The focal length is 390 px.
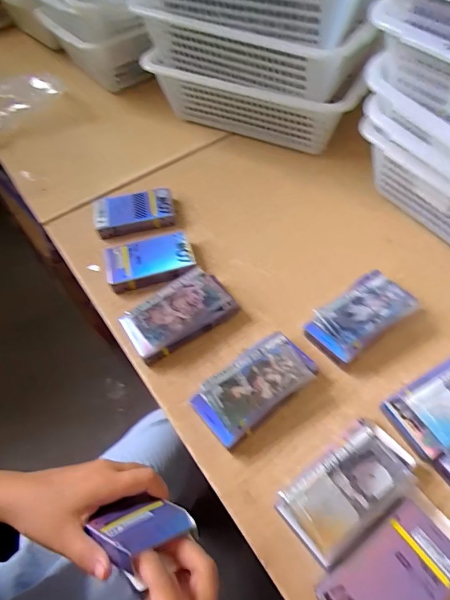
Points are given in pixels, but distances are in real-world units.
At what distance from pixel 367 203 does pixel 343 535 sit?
417 millimetres

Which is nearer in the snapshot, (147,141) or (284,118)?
(284,118)

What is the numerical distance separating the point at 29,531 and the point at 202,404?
17.2 centimetres

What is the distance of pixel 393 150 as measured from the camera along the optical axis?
0.468 m

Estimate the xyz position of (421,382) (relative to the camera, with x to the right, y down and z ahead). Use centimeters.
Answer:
(19.4, 8.2, 38.1)

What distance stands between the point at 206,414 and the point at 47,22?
2.937 ft

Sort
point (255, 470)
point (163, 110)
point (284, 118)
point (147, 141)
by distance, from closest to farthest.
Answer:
point (255, 470), point (284, 118), point (163, 110), point (147, 141)

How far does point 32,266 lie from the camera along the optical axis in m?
1.921

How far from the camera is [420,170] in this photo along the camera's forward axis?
460 millimetres

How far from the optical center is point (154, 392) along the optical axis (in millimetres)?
426

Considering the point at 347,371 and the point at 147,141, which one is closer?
the point at 347,371

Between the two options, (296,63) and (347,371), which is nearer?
(347,371)

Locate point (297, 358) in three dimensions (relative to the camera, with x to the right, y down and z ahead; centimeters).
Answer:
(7.5, 6.0, 39.7)

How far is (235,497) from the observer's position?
0.355 m

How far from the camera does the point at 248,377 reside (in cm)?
38.6

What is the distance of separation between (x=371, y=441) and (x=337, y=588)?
0.381ft

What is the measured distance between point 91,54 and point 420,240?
0.697 metres

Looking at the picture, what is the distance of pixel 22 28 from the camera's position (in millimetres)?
1001

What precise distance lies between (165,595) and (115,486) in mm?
100

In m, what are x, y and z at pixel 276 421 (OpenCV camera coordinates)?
(0.052, 0.122, 0.390)

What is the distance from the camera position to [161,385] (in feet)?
1.400

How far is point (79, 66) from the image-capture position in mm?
862

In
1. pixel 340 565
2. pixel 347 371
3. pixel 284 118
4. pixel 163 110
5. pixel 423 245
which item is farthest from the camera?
pixel 163 110
